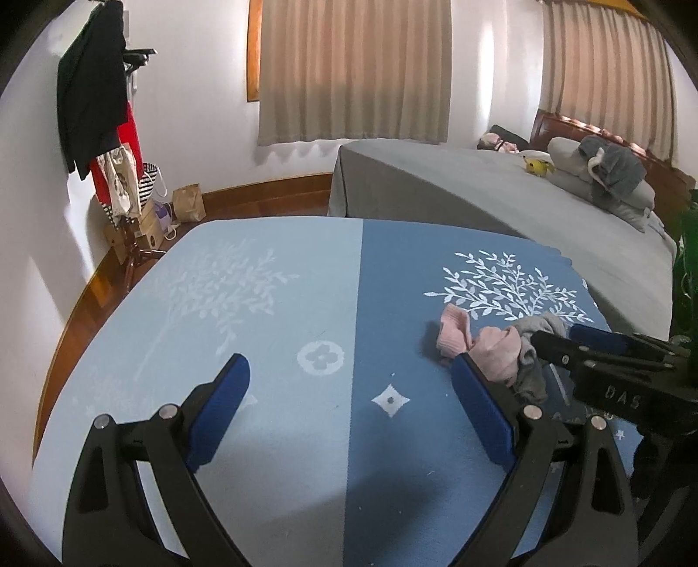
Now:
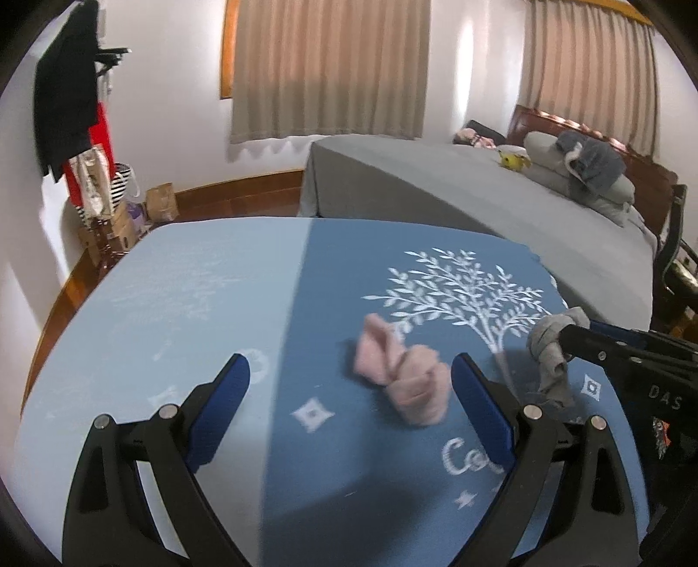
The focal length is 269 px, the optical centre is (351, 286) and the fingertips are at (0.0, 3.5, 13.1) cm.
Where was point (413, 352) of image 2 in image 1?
[487, 338]
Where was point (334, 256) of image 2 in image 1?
[390, 255]
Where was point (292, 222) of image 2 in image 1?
[343, 221]
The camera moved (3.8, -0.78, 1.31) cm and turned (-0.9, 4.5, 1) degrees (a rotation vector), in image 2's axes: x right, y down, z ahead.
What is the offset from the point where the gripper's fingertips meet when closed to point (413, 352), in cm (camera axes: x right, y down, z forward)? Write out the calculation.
Match in image 1: (487, 338)
Lens distortion: too large to triangulate
Depth by eye ≈ 15.8 cm
Right of the camera ≈ 3.8 cm
Down from the camera ≈ 4.0 cm
From the fingertips = (right, down, depth) - fingertips = (3.8, 4.0, 15.8) - (0.0, 3.5, 13.1) = (3.8, 0.5, 2.7) cm
Between the fingers? no
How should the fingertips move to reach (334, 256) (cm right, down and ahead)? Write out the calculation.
Match in image 1: (390, 255)
Lens distortion: small
Without the rotation = (390, 255) rotated by (0.9, -4.5, -1) degrees = (368, 250)
Disparity in x = 368 - 334 = 34 px
Pixels from centre = 368 - 351 = 17 px
Depth = (focal length × move right - pixels from centre × move ahead) / disparity = (269 × 3.8 - 17 × 1.31) / 34 = (1022.2 - 22.27) / 34 = 999.93 / 34 = 29.4 cm
Right of the camera = (x - centre x) × depth / focal length = (334 - 351) × 29.4 / 269 = -1.9 cm
Down from the camera = (y - centre y) × depth / focal length = (256 - 286) × 29.4 / 269 = -3.3 cm
From the fingertips = (right, down, depth) - fingertips = (-1.9, -3.3, 29.4) - (0.0, 3.5, 13.1) = (-1.9, -6.8, 16.3) cm
Between the fingers? no
